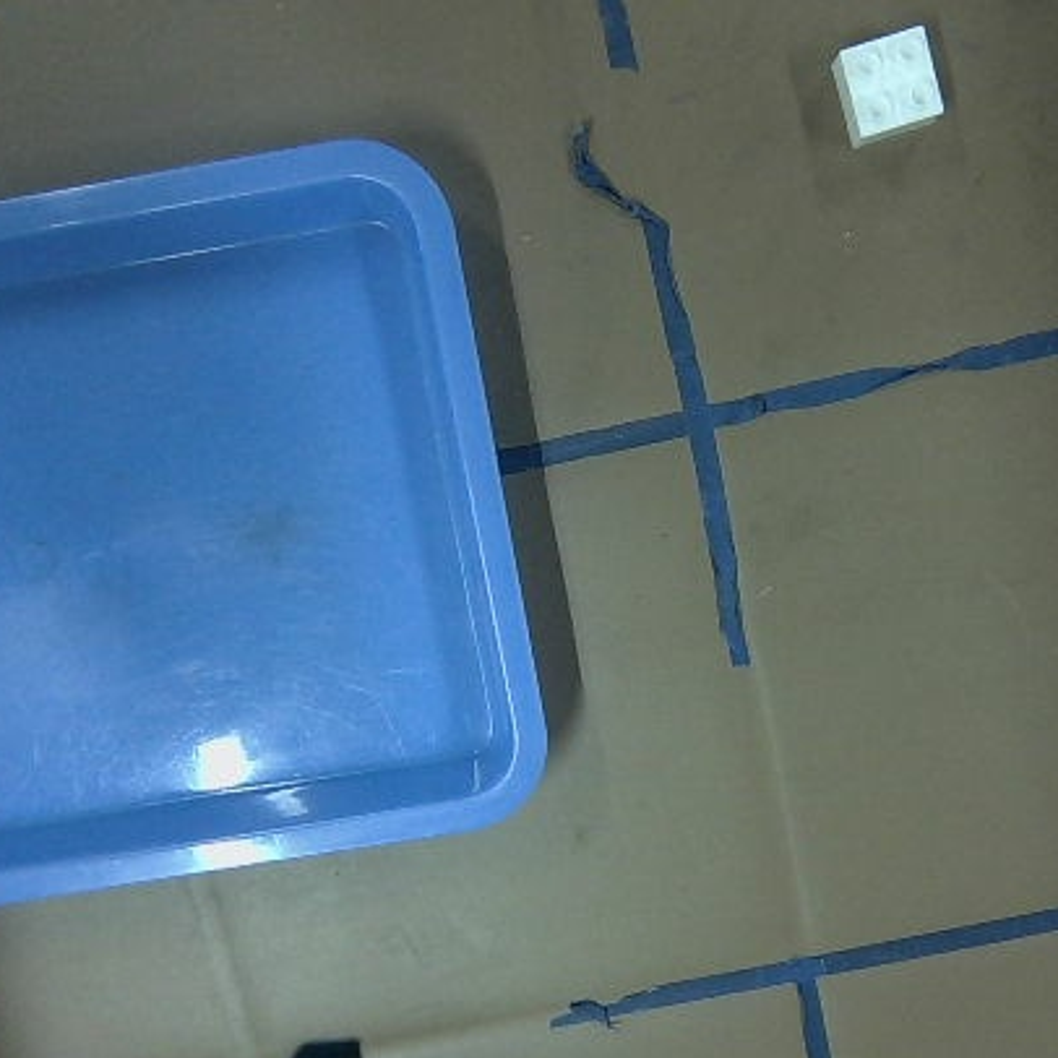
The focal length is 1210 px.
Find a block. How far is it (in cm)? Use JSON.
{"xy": [887, 84], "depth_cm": 43.9}
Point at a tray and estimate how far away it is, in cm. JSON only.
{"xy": [134, 522], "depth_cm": 49.0}
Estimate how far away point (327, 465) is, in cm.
48.5
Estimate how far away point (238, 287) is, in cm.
47.3
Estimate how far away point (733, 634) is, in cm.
49.7
